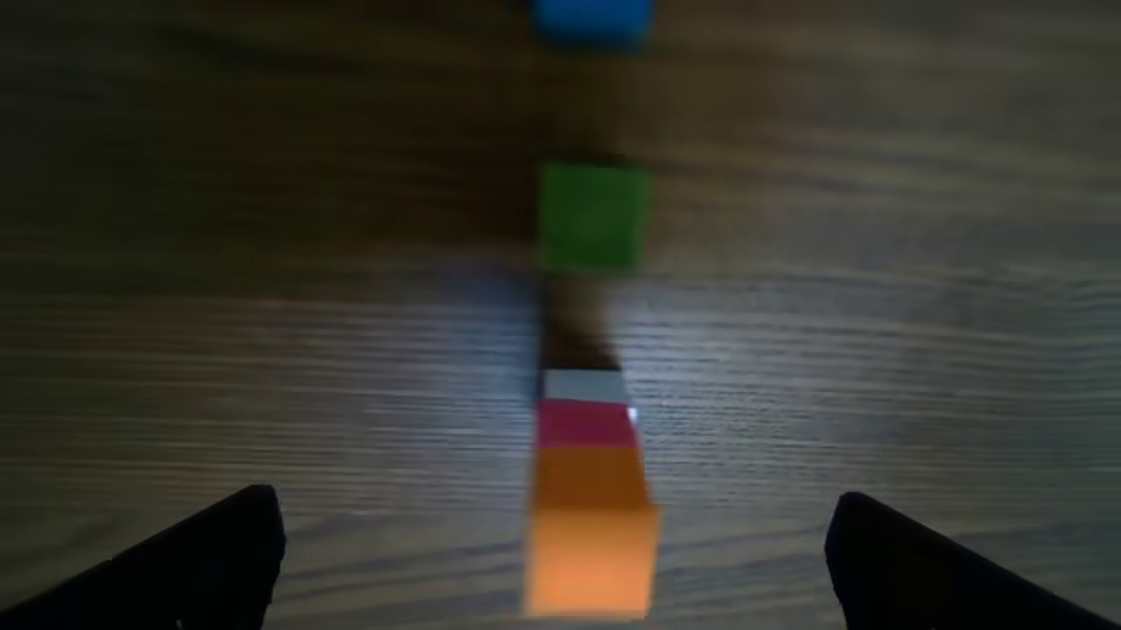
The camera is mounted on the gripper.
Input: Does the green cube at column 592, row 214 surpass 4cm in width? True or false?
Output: false
